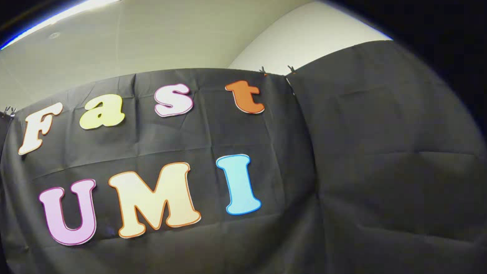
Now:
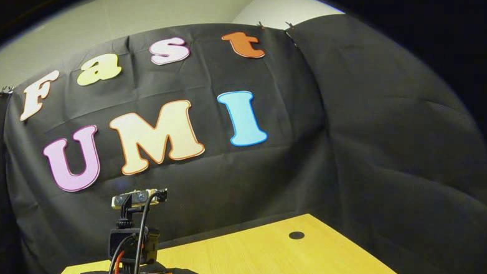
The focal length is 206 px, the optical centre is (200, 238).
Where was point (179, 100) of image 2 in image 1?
[179, 162]
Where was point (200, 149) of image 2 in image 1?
[196, 217]
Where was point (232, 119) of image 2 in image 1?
[229, 186]
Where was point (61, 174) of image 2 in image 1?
[57, 225]
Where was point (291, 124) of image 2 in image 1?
[284, 189]
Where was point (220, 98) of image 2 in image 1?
[218, 161]
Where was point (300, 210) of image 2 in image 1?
[289, 273]
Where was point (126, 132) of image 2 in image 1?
[124, 193]
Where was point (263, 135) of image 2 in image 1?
[257, 203]
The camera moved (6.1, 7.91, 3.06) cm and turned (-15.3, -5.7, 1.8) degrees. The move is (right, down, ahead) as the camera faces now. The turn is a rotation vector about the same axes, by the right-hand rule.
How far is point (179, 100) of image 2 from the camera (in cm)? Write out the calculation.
Match in image 1: (179, 162)
Lens distortion: too large to triangulate
Depth: about 66.9 cm
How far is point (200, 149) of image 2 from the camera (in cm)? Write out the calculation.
Match in image 1: (196, 217)
Lens distortion: too large to triangulate
Depth: about 75.2 cm
